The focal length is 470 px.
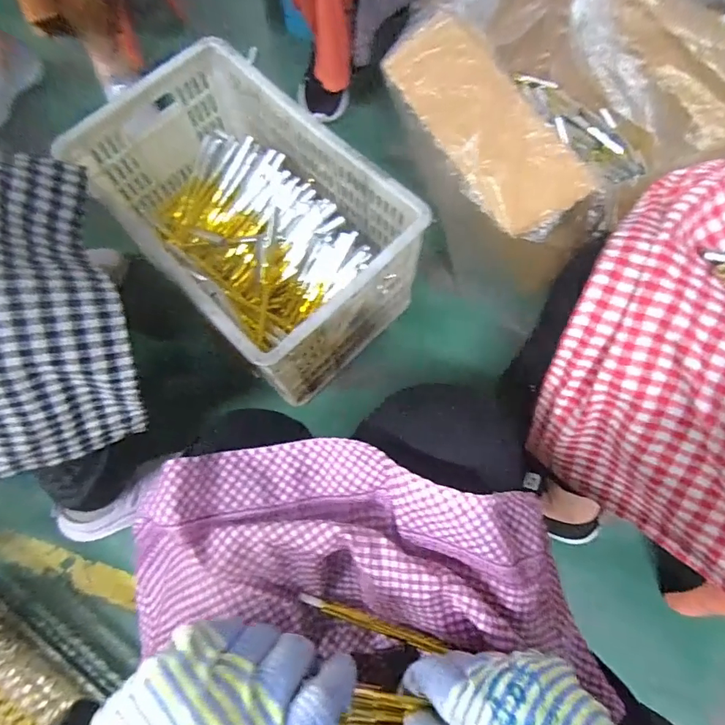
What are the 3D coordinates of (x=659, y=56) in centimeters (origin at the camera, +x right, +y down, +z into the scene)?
(45.5, -46.8, 71.5)

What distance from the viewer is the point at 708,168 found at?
1.628 ft

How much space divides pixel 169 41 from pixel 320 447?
110.4 centimetres

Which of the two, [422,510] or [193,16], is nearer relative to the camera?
[422,510]

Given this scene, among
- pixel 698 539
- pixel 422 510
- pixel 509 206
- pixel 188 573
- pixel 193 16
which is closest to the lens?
pixel 422 510

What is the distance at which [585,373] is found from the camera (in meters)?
0.483

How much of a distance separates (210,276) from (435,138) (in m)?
0.401

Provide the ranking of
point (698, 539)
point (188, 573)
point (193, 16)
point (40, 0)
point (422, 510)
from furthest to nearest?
point (193, 16), point (40, 0), point (698, 539), point (188, 573), point (422, 510)

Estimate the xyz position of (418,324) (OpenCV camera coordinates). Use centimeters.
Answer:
(10.4, -7.0, 86.6)

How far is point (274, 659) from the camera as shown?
9.37 inches

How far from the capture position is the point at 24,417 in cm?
47.9

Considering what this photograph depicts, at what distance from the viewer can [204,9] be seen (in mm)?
1021

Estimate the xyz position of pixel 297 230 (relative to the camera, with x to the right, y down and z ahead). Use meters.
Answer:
(-0.104, -0.213, 0.754)

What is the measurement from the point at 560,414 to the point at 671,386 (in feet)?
0.378

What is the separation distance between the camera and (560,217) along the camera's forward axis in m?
0.586

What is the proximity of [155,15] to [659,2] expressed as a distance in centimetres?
93.9

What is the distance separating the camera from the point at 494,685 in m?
0.260

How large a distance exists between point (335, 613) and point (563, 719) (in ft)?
0.564

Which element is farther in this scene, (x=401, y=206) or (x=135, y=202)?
(x=135, y=202)

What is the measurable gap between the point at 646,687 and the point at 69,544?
0.892 meters

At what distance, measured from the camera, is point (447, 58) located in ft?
2.175

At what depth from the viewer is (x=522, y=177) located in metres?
0.607

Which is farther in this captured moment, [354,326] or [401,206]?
[354,326]
